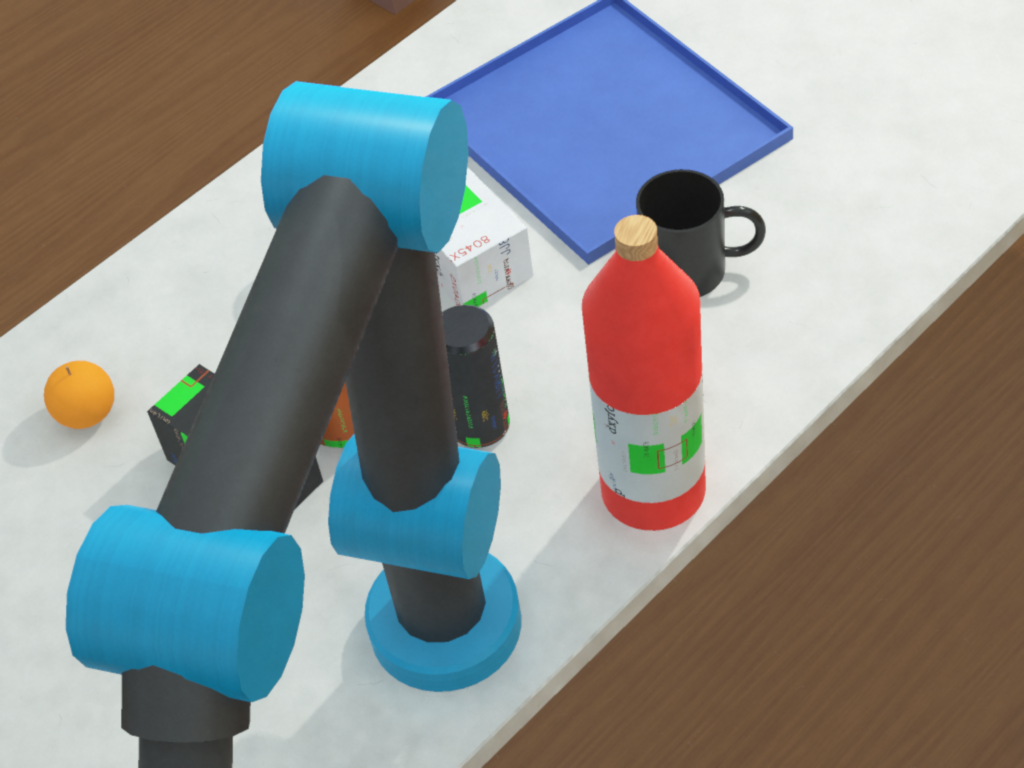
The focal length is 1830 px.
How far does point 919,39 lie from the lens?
184.9 centimetres

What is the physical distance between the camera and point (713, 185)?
1628mm

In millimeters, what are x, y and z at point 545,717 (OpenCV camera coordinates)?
(45, 445, 2438)

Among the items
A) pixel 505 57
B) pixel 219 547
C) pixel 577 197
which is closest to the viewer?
pixel 219 547

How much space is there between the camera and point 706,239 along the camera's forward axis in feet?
5.272

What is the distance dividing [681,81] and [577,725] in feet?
3.152

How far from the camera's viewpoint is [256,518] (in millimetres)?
1011

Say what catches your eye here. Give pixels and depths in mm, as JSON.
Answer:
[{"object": "mug", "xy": [689, 209], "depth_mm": 1674}, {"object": "can", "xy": [475, 376], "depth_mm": 1499}]

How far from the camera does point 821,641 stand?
246.8 centimetres

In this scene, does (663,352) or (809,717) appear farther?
(809,717)

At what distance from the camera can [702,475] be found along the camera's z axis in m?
1.492

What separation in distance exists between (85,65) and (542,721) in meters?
1.636

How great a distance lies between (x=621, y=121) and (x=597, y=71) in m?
0.080

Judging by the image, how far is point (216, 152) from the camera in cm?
320.2

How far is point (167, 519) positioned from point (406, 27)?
2.466m

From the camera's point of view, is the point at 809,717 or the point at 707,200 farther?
the point at 809,717

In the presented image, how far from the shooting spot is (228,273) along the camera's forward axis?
1.739 metres

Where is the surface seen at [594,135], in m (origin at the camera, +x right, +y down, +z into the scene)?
(0.081, -0.245, 1.804)
